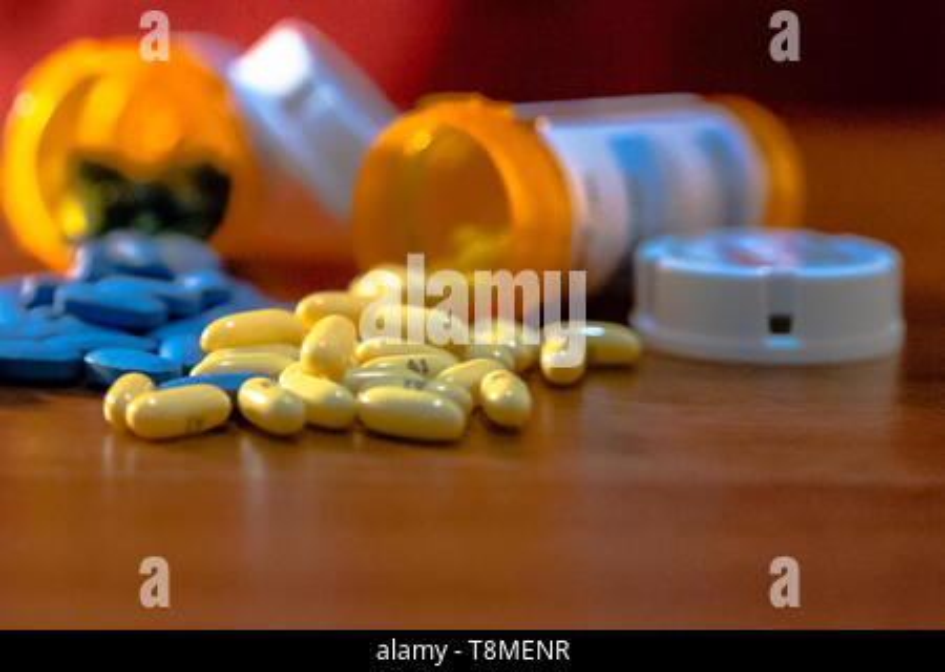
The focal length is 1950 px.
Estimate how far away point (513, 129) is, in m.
0.33
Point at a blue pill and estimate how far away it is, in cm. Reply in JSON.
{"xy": [112, 307], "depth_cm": 30.8}
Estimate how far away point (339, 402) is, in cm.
26.8
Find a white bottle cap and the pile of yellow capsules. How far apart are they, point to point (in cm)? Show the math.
White bottle cap: at (769, 297), depth ≈ 30.9 cm
Pile of yellow capsules: at (358, 372), depth ≈ 28.1 cm
Gap across the image ≈ 6.4 cm
Depth gap = 30.9 − 28.1 = 2.8 cm
Total distance = √(gap across the image² + depth gap²) = √(6.4² + 2.8²) = 7.0 cm
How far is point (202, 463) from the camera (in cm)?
26.0
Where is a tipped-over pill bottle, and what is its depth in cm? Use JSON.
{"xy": [568, 179], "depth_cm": 33.2}
